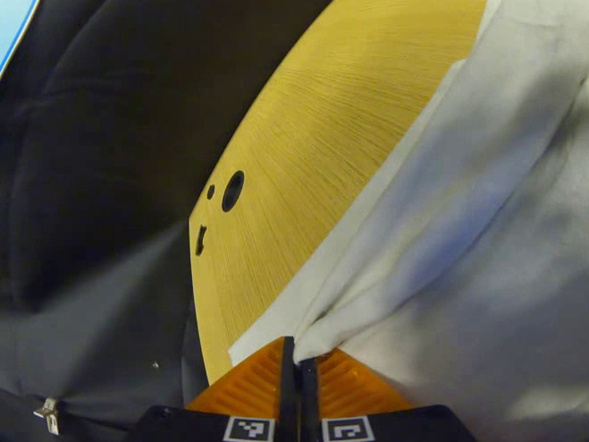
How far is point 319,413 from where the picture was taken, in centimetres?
The camera is 7.0 centimetres from point 319,413.
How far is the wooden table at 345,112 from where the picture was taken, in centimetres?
The camera is 18.9 centimetres from the wooden table at 345,112.
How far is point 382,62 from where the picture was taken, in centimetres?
The camera is 16.8 centimetres from point 382,62.
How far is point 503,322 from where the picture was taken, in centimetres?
The camera is 6.8 centimetres from point 503,322.
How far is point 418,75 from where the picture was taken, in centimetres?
The camera is 13.6 centimetres from point 418,75.
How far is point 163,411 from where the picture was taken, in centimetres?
The camera is 6.3 centimetres from point 163,411.
